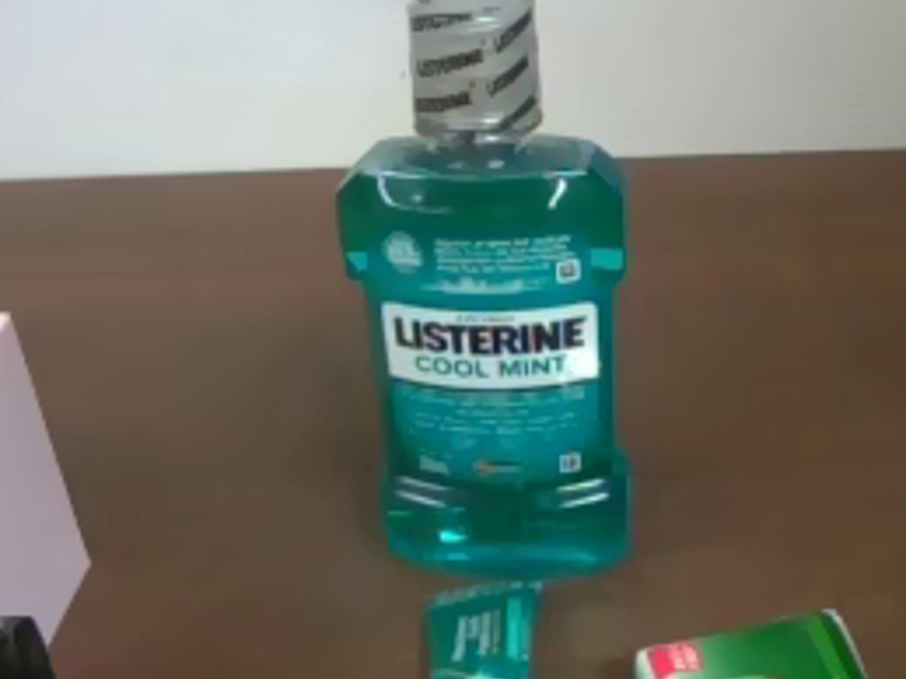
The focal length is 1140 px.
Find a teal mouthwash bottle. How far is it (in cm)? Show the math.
Position in the image: (484, 208)
Edges: (363, 281), (621, 278)
Span in pixels = sqrt((621 - 363)^2 + (281 - 278)^2) = 258 px
Real span ≈ 6.8 cm
Depth = focal length * real span / span in pixels = 1140 * 6.8 / 258 = 30.0 cm
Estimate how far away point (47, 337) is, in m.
0.471
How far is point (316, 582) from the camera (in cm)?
34.4
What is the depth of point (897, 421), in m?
0.414
